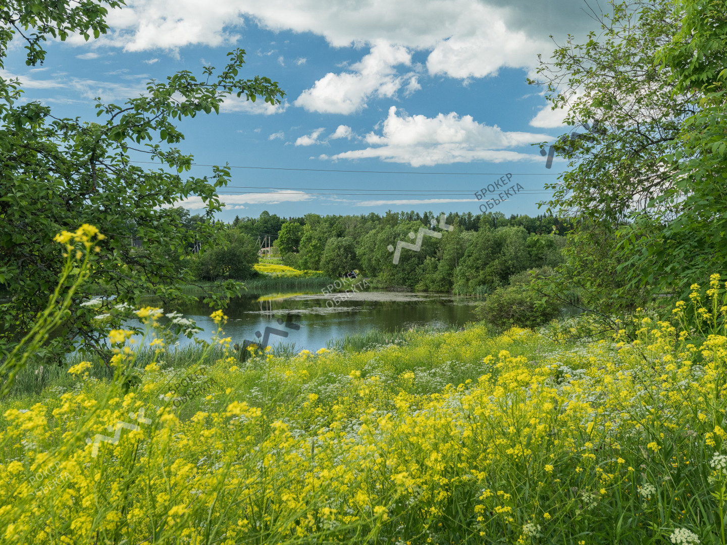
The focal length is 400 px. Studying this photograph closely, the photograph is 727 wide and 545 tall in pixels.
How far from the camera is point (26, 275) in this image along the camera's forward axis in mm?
3400

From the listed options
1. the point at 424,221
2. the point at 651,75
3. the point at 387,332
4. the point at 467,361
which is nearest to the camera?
the point at 651,75

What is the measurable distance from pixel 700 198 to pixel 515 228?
40.7 metres

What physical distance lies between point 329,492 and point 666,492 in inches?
68.7

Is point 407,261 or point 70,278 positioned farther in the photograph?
point 407,261

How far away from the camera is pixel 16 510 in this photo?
46.2 inches

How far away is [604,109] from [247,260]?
42.0 meters

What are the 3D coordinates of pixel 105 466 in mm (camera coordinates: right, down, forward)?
(-1159, 871, 1805)

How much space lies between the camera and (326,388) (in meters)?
6.22

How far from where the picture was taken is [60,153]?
13.5 ft

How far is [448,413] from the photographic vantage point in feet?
8.77

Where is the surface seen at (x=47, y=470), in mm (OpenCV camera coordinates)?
(-1222, 767, 1553)

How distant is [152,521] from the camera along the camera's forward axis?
138 cm

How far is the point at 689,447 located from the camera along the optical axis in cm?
213

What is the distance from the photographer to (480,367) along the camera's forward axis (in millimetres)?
7531

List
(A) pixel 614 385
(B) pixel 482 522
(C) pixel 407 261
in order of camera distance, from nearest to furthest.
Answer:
(B) pixel 482 522, (A) pixel 614 385, (C) pixel 407 261

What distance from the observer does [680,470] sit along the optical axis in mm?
2148

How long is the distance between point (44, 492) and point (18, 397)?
293 inches

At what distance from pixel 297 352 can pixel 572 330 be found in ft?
25.3

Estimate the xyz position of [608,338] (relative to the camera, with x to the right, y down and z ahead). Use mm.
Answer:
(3794, 1020, 6211)

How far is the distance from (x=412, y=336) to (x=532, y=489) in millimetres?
12011

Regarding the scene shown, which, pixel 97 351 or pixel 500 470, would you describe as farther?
pixel 97 351

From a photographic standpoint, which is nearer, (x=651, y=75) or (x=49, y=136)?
(x=49, y=136)
